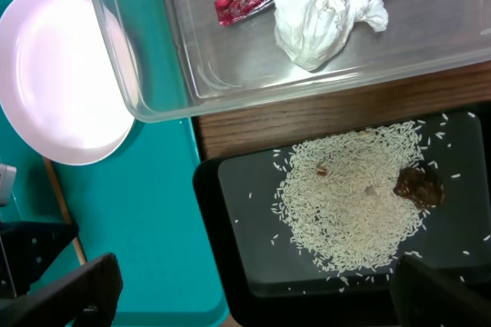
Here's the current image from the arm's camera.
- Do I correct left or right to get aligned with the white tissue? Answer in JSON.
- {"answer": "right"}
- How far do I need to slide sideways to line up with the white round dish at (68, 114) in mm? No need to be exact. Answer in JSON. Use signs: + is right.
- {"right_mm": -220}
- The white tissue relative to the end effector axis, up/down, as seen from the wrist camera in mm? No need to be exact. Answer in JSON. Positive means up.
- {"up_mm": 75}
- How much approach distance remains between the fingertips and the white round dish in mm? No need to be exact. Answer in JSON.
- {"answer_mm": 261}
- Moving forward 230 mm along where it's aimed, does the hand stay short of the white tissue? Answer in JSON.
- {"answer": false}
